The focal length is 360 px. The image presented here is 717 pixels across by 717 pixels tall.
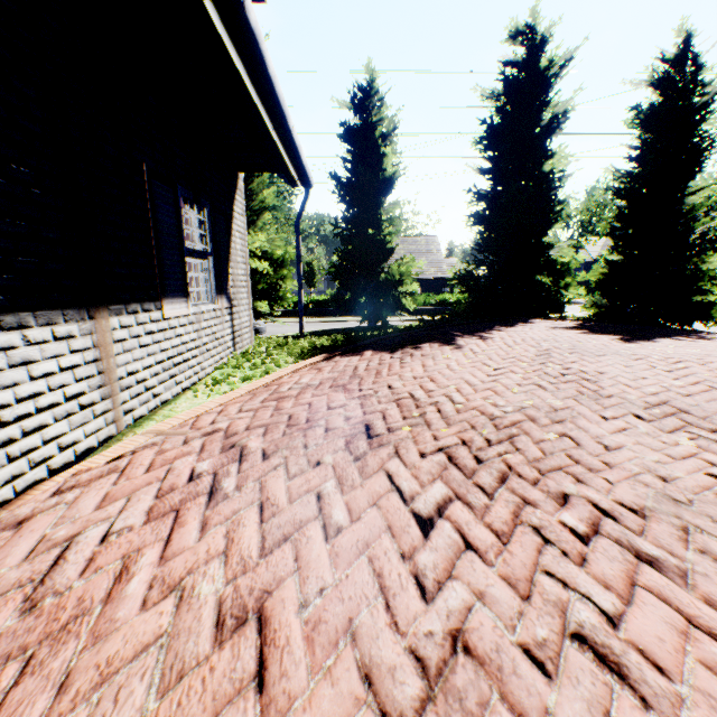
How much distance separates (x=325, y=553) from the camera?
6.00 ft

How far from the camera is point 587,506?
2.14m

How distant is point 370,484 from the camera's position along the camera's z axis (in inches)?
95.7

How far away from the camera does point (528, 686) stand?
1.22 metres

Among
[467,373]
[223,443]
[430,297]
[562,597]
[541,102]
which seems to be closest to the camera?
[562,597]

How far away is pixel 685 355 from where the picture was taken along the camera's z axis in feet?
17.4

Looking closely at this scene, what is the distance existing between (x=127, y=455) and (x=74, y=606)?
155 cm

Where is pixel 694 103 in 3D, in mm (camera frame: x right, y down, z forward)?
(11626, -8831, 12422)

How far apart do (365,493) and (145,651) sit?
1.31 metres

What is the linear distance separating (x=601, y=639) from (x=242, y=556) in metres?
1.59

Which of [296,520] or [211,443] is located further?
[211,443]

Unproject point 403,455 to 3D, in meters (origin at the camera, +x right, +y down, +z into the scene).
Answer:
(0.36, 0.76, 2.81)

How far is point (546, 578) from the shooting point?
1647 millimetres

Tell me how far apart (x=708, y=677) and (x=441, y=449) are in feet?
5.80

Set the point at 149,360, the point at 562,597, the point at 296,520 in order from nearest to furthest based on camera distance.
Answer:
the point at 562,597
the point at 296,520
the point at 149,360

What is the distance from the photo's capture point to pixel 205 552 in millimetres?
1857

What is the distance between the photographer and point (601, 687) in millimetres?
1213

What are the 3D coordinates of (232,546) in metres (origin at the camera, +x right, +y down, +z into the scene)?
(-0.67, 0.99, 1.90)

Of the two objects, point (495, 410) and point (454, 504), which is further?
point (495, 410)

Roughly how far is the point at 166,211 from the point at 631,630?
16.9ft

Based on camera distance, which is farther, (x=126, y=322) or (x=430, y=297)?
(x=430, y=297)

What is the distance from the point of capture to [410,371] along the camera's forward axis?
16.6 feet

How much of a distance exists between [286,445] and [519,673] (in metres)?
2.17
